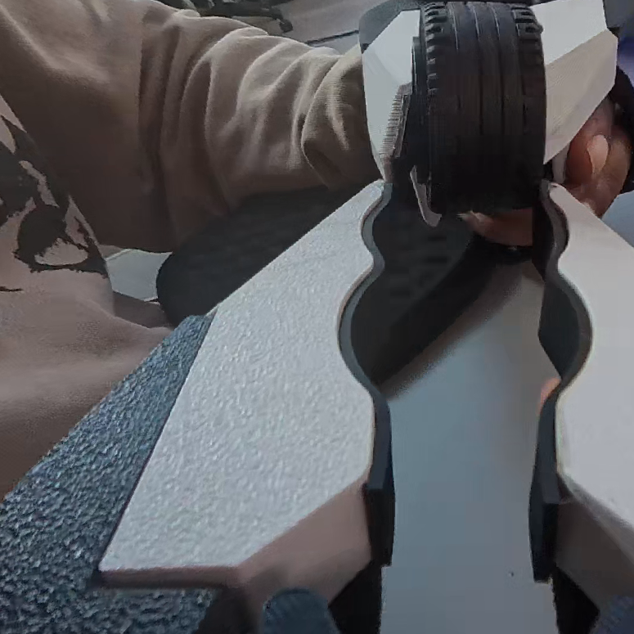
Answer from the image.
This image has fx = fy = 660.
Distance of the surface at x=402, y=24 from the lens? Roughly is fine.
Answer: 199 mm
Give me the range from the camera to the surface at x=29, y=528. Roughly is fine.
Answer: 77 mm
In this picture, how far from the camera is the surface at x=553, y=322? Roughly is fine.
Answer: 102 mm
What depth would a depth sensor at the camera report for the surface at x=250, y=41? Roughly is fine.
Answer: 380 mm
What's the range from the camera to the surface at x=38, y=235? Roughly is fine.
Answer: 310 mm
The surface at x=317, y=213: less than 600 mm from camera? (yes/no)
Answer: Yes
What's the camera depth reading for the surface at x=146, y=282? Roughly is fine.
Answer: 398 mm
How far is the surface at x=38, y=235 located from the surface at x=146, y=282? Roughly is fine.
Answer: 92 mm
